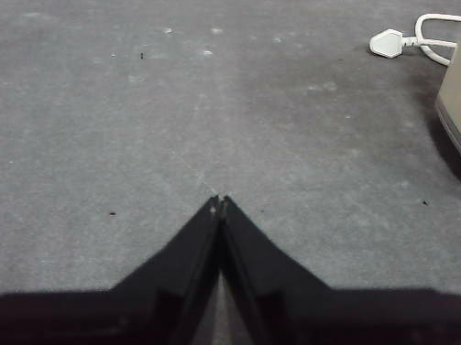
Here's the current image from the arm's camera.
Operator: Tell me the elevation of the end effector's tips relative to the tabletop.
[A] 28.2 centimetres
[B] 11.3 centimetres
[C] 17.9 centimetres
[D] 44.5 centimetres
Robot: B
